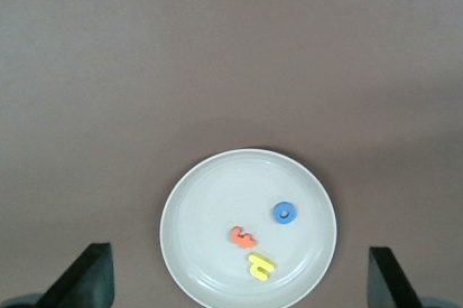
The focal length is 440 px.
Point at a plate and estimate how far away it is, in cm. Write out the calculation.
Pixel: (246, 253)
Edge pixels: (160, 232), (335, 232)
Span in pixels = 335 - 160 = 175 px
True span ≈ 19.8 cm
Distance = focal length * true span / span in pixels = 440 * 19.8 / 175 = 49.8 cm
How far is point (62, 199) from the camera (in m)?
0.50
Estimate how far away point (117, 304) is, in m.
0.52
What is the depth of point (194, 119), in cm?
49.3
